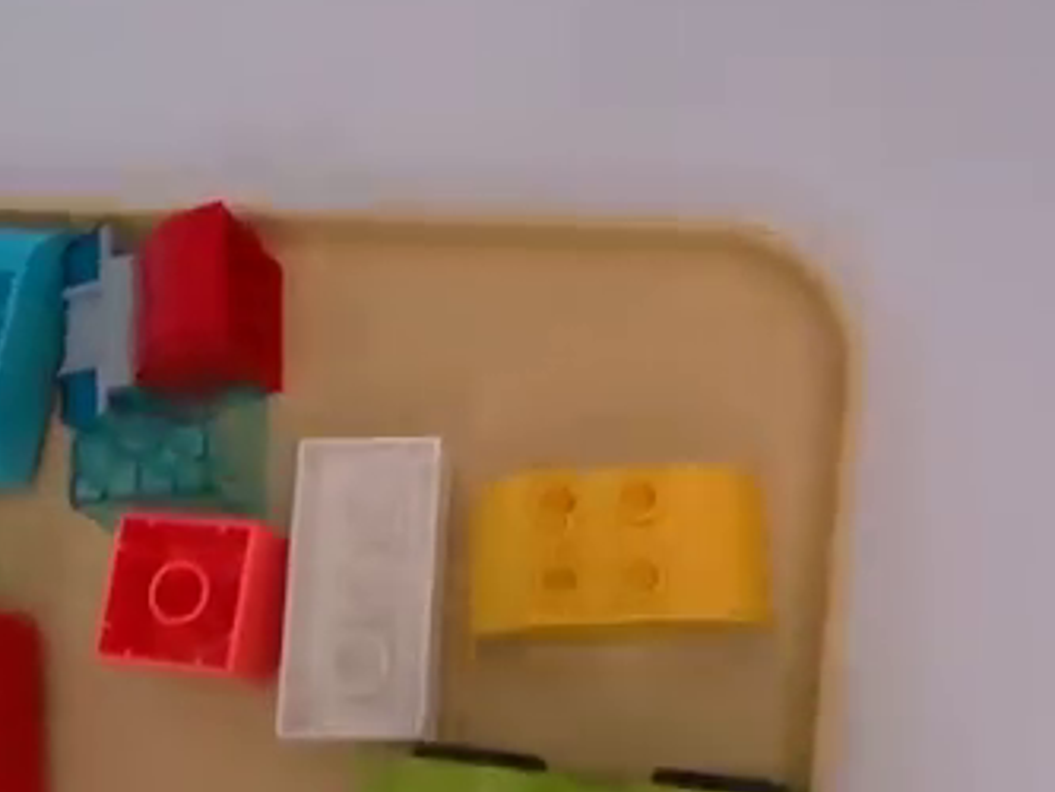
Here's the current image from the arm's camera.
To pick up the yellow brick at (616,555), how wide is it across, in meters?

0.033 meters.

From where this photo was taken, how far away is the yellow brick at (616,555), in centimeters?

24.4 centimeters.

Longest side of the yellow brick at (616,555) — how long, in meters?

0.061 meters.

